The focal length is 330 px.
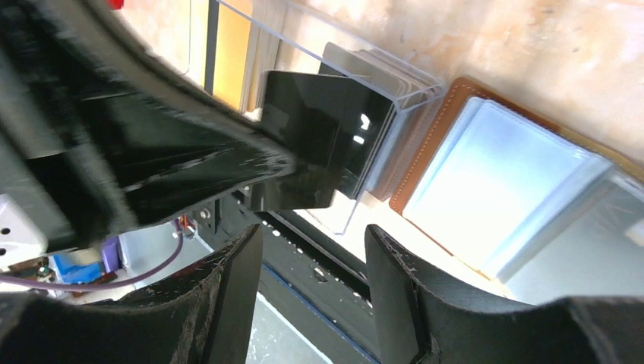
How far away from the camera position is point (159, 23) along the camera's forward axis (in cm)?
35.9

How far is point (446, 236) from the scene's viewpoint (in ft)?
0.734

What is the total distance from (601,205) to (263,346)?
0.443 metres

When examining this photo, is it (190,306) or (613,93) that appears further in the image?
(613,93)

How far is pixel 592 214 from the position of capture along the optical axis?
0.156 m

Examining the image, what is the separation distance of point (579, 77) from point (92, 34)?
0.197m

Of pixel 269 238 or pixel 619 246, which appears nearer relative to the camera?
pixel 619 246

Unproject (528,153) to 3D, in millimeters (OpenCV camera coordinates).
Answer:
(106, -16, 168)

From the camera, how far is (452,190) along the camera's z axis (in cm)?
20.8

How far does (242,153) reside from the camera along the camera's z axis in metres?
0.156

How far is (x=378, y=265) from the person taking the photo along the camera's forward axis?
11.8 centimetres

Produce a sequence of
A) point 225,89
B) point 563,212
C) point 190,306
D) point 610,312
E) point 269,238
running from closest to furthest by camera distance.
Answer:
point 610,312 → point 190,306 → point 563,212 → point 225,89 → point 269,238

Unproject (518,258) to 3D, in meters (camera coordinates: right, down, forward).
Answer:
(0.118, 0.045, 0.195)

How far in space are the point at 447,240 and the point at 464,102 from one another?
0.095 metres

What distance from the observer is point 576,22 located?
144 mm

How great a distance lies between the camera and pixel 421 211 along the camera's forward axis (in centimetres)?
22.9

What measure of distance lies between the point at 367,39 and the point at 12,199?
0.193 m

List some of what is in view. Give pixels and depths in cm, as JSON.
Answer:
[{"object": "black credit card", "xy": [326, 129], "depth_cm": 17.2}]
